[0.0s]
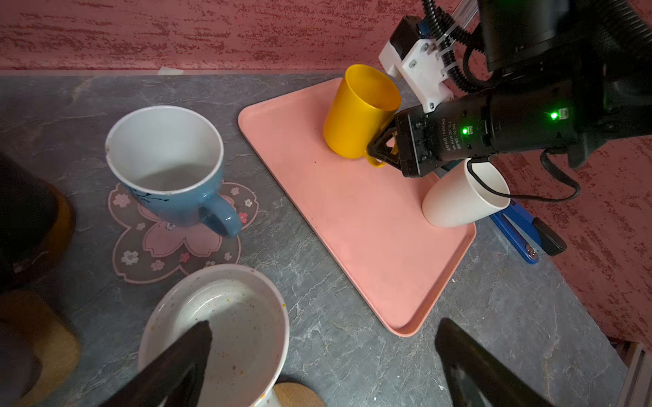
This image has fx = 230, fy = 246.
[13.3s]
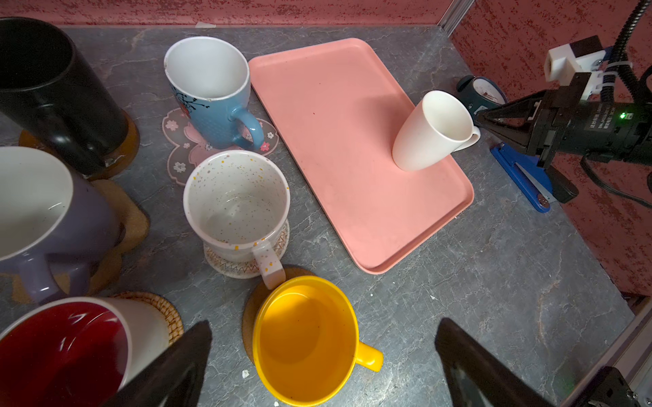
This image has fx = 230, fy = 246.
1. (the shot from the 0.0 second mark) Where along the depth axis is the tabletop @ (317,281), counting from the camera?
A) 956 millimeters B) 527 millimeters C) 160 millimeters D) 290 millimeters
D) 290 millimeters
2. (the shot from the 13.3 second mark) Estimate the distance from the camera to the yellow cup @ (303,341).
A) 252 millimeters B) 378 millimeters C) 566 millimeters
A) 252 millimeters
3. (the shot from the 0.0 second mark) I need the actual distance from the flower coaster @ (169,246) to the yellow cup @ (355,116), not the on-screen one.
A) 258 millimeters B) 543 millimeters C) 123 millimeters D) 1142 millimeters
A) 258 millimeters
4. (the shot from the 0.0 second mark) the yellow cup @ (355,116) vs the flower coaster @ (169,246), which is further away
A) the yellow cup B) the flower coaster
A) the yellow cup
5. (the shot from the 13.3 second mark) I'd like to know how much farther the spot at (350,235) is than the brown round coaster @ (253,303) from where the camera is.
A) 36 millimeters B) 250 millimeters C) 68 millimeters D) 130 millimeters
C) 68 millimeters
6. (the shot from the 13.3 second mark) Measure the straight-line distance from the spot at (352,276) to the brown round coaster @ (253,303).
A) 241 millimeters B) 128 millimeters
B) 128 millimeters
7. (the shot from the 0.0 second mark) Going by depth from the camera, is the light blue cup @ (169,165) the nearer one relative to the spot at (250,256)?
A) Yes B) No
A) Yes
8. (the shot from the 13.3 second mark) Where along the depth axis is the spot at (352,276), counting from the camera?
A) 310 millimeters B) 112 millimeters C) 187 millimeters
A) 310 millimeters
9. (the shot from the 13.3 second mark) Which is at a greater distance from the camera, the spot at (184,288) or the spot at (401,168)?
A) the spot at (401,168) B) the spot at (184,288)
A) the spot at (401,168)
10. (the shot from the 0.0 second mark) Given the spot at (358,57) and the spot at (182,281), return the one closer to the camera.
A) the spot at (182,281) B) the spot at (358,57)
A) the spot at (182,281)
